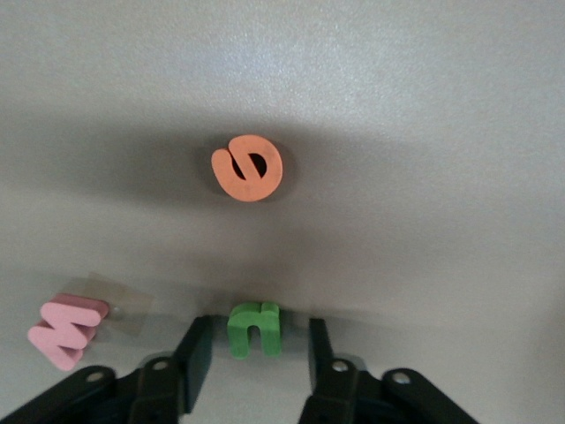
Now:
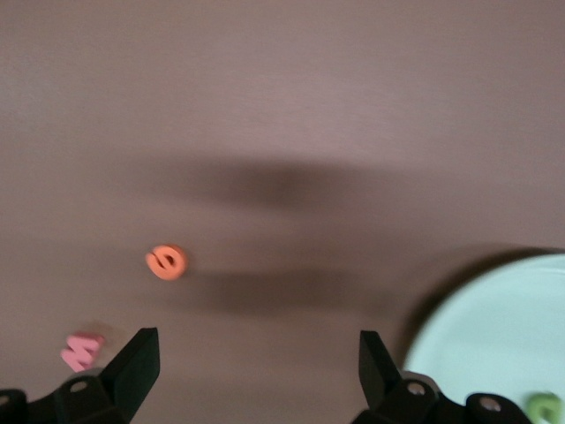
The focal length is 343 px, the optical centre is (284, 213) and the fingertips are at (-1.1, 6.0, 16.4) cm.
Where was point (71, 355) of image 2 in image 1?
[49, 336]
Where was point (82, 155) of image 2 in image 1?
out of view
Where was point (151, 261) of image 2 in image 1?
[221, 164]
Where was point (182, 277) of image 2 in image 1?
[268, 201]
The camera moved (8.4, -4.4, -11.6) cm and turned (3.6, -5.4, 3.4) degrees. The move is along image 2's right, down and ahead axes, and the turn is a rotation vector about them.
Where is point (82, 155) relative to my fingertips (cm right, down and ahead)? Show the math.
Same point in image 1: out of view, so can't triangulate
Estimated depth ≈ 24.4 cm
Right of the camera ≈ -14.6 cm
Down from the camera ≈ -4.1 cm
From the fingertips = (right, down, depth) - fingertips = (-14.6, -4.1, 24.4) - (-1.1, 6.0, 16.4) = (-13.5, -10.1, 8.0) cm
Would the fingertips close on that exact spot? no
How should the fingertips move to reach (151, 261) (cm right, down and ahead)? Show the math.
Same point in image 1: (221, 164)
Lens distortion: small
Without the rotation = (221, 164) rotated by (-3.6, 5.4, -3.4) degrees = (252, 189)
Parallax in x = 252 - 151 = 101 px
Pixels from centre = 252 - 284 = -32 px
Depth = (focal length · move right - pixels from centre · move ahead) / parallax = (343 · 8.4 - (-32) · (-11.6)) / 101 = (2881.2 - 371.2) / 101 = 2510 / 101 = 24.9 cm
Right of the camera = (x - centre x) · depth / focal length = (151 - 284) · 24.9 / 343 = -9.7 cm
Down from the camera = (y - centre y) · depth / focal length = (261 - 213) · 24.9 / 343 = 3.5 cm
From the fingertips = (right, down, depth) - fingertips = (-9.7, 3.5, 24.9) - (-1.1, 6.0, 16.4) = (-8.6, -2.5, 8.5) cm
Would the fingertips close on that exact spot? no
